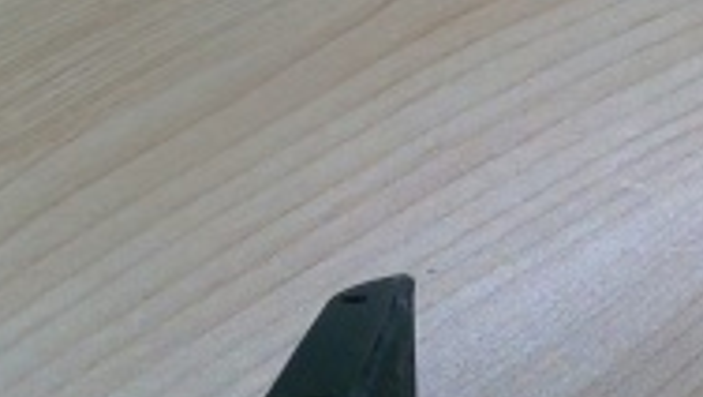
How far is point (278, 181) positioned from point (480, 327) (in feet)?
0.166

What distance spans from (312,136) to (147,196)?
33mm

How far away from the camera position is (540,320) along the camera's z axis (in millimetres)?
139

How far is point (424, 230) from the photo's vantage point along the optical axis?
0.505 feet

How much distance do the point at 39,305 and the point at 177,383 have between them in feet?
0.102

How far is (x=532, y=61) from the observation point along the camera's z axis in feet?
0.579

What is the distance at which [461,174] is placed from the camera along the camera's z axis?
0.527 feet

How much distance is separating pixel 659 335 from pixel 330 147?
2.94 inches

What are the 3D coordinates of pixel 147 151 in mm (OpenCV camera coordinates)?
(-39, -9, 174)

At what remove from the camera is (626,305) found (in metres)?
0.139

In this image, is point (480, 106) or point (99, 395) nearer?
point (99, 395)

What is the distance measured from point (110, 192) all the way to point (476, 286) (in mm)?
73

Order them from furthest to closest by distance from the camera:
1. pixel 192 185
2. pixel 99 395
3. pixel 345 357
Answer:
pixel 192 185 → pixel 99 395 → pixel 345 357

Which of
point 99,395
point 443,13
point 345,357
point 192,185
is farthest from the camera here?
point 443,13

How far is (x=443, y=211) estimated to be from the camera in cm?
15.6

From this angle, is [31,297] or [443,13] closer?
[31,297]

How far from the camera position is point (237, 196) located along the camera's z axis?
164mm

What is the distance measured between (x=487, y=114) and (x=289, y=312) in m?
0.058

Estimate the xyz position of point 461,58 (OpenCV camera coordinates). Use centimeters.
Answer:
(2.4, -3.0, 17.9)

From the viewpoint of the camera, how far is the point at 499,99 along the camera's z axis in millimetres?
171

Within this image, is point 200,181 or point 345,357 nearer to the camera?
point 345,357

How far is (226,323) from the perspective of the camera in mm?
148

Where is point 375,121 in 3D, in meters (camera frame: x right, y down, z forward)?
(0.006, -0.015, 0.171)
